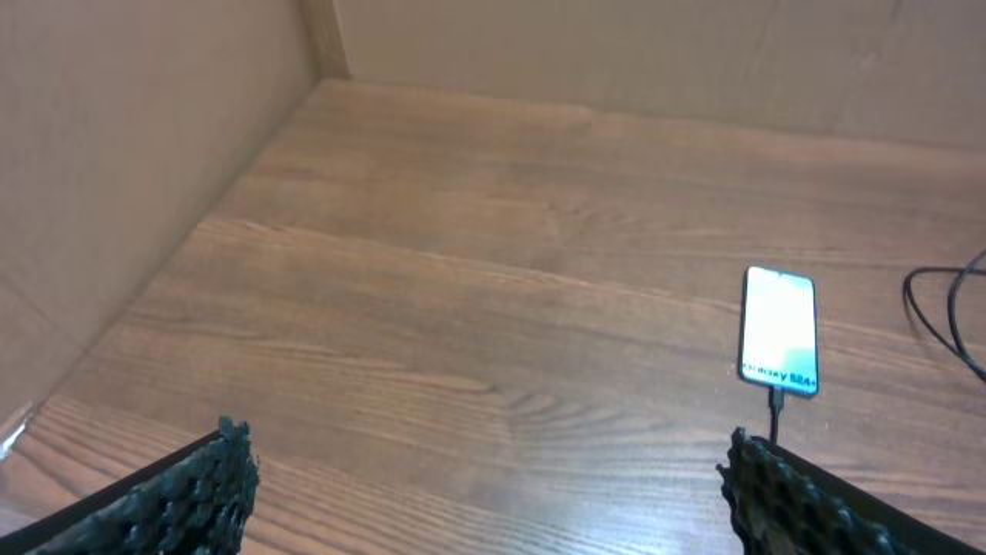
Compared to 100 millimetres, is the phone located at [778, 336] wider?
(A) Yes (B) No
(B)
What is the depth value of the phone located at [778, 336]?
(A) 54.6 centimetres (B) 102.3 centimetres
(A)
